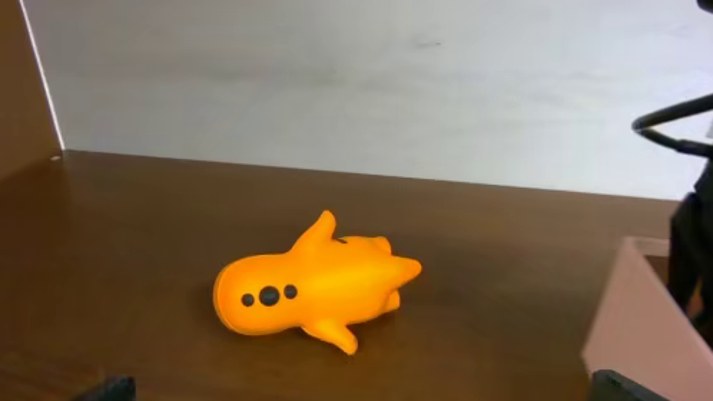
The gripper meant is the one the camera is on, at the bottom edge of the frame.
Q: does the gripper's pointing line pass within 5 centimetres of the orange toy at (319, 288)
Reply YES or NO.
A: NO.
